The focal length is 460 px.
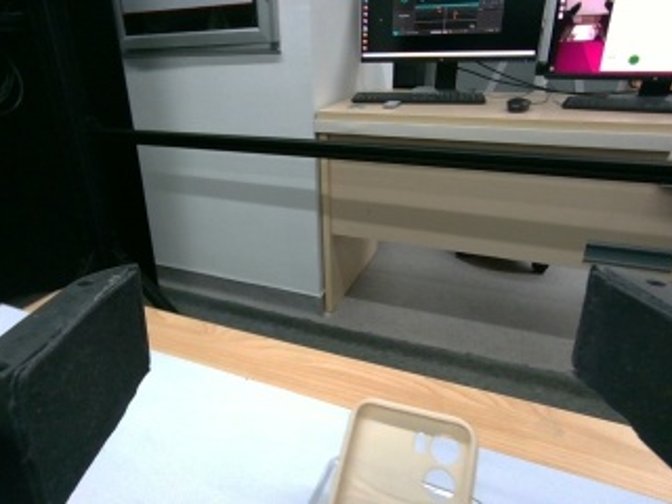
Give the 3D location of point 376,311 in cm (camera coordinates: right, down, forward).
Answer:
(15.6, 23.1, 176.8)

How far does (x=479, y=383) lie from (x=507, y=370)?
115 millimetres

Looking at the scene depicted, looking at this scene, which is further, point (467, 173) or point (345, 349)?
point (345, 349)

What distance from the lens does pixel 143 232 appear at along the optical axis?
5.139 ft

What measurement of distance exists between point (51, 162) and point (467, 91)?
142.6 cm

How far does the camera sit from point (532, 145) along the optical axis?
121.1cm

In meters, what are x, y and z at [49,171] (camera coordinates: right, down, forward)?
(-0.923, -0.261, 1.424)

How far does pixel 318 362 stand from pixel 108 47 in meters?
1.245

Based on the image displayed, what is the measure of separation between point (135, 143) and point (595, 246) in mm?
1362

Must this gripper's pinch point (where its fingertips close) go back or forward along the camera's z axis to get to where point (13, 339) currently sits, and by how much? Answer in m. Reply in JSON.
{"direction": "back", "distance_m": 0.050}

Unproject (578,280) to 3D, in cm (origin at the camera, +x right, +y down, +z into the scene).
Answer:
(101.3, 11.9, 194.2)

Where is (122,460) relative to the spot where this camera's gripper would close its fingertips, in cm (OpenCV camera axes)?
(-18.7, 17.3, 26.9)

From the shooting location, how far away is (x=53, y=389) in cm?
6.3

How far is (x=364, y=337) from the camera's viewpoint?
5.325ft

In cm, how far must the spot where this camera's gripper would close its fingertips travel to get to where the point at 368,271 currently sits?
194.2

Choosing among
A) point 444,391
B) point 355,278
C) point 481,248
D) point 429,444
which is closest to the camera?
point 429,444

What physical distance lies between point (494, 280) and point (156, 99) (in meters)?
1.511

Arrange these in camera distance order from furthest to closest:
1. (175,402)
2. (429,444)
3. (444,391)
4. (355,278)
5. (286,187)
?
1. (355,278)
2. (286,187)
3. (444,391)
4. (175,402)
5. (429,444)

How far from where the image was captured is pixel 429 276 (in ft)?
6.587

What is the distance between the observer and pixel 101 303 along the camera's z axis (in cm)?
7.6

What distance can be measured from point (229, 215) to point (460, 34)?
1.021 metres

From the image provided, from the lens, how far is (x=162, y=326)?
1.976 ft

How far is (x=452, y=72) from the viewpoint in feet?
5.520

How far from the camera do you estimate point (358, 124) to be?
4.420 feet

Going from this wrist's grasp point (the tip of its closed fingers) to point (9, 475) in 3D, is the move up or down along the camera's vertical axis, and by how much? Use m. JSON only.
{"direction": "down", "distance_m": 0.023}

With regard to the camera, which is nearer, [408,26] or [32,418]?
[32,418]

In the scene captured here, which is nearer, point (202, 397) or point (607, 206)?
point (202, 397)
